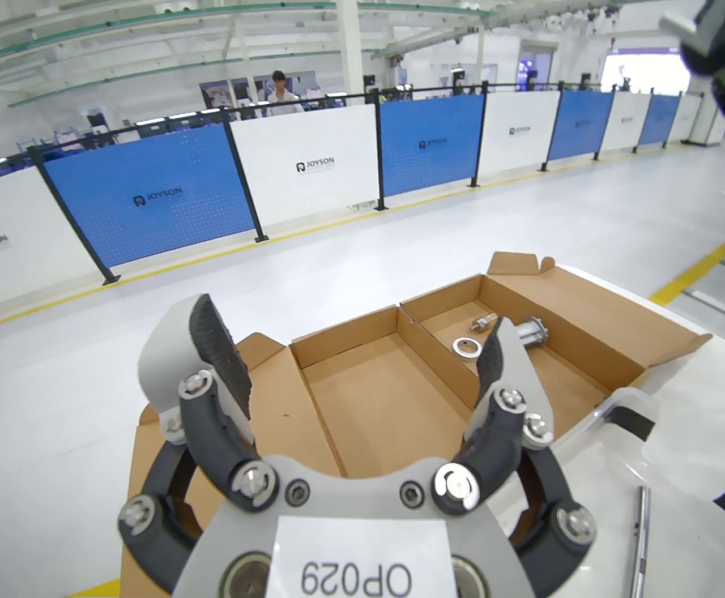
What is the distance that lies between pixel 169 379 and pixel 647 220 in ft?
12.48

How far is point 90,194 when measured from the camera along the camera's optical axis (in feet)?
6.80

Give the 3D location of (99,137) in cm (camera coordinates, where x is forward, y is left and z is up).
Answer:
(198.3, 200.3, 133.7)

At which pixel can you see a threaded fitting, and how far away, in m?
[481,324], 0.520 m

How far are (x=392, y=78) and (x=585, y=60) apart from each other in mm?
3685

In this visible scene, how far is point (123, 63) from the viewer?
10.106 ft

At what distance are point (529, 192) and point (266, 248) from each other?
10.586 ft

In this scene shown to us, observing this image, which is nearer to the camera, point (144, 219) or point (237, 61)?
point (144, 219)

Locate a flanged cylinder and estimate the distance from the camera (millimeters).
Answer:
(534, 330), 459 millimeters

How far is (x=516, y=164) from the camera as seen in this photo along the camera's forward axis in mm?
3765

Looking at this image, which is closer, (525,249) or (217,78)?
(525,249)

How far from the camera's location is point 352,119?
2.60 metres

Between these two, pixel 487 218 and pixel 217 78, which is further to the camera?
pixel 217 78

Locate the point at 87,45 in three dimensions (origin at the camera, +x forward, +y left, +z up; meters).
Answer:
(2.888, 3.306, 3.246)

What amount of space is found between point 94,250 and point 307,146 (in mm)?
2158

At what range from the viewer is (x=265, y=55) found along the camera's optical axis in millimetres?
3494

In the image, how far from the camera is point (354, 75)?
2.60 m

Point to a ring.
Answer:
[467,347]

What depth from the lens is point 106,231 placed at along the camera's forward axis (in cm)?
225.9

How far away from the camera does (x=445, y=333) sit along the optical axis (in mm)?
531
